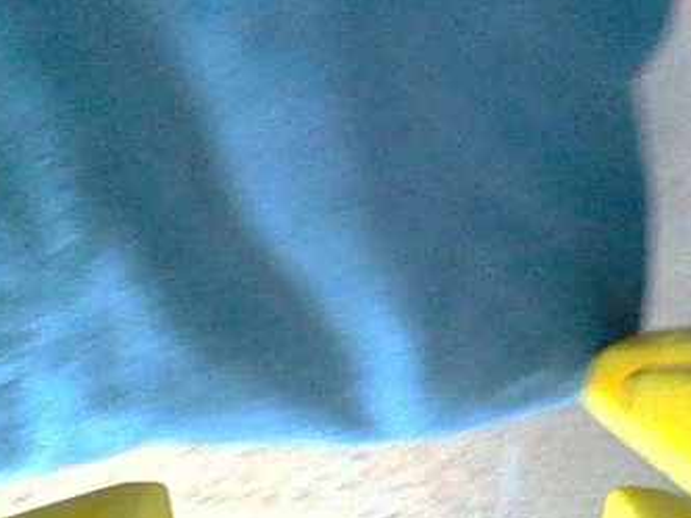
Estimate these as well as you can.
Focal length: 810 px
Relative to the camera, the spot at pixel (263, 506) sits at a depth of 218 mm.
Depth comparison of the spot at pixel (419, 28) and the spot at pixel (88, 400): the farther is the spot at pixel (419, 28).
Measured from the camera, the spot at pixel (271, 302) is 172 mm away.
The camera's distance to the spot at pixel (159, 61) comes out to 139 mm.
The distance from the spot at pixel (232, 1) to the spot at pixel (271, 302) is 62 mm.
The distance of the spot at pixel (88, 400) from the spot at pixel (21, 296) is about 26 mm.
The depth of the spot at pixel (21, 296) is 135 mm.
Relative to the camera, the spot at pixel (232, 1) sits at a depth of 142 mm.
